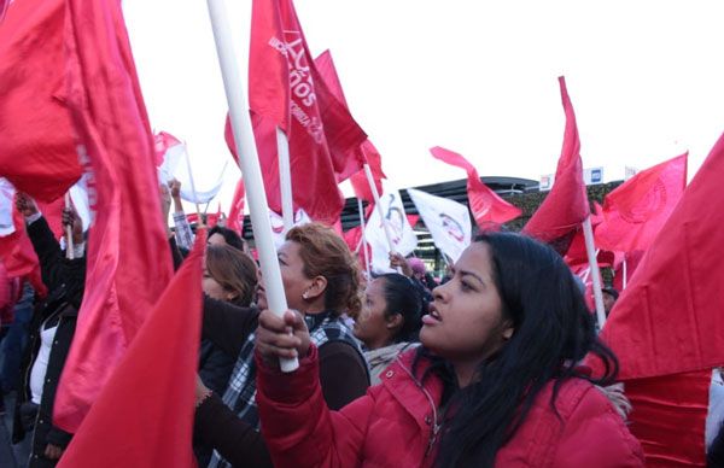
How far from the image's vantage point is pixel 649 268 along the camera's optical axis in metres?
1.96

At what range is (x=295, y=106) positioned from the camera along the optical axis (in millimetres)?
3779

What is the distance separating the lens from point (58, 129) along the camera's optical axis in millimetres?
2193

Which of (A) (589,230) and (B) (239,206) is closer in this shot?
(A) (589,230)

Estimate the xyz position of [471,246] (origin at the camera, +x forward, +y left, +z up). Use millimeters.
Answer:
(1800, -291, -34)

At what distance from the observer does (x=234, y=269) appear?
3008 mm

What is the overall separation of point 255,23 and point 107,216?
2.23m

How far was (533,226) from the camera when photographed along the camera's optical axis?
3.78 m

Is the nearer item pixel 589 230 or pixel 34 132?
pixel 34 132

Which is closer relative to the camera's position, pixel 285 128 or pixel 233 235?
pixel 285 128

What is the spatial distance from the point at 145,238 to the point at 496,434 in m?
0.98

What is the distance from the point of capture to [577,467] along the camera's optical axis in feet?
4.53

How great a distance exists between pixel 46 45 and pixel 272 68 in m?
1.57

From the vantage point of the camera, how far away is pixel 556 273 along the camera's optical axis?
1690 mm

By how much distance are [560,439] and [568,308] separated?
0.36 metres

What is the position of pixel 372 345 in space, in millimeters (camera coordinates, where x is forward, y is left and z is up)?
(3543, -54, -586)

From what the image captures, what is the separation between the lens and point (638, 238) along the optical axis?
5574 millimetres

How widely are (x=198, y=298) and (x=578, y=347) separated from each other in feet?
3.02

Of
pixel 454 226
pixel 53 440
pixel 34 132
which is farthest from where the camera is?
pixel 454 226

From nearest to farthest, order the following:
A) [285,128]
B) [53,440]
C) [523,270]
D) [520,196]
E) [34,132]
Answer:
[523,270]
[34,132]
[53,440]
[285,128]
[520,196]

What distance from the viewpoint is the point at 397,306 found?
352cm

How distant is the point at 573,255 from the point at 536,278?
138 inches

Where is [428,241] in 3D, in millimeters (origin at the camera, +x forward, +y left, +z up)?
(22047, -2189, -256)
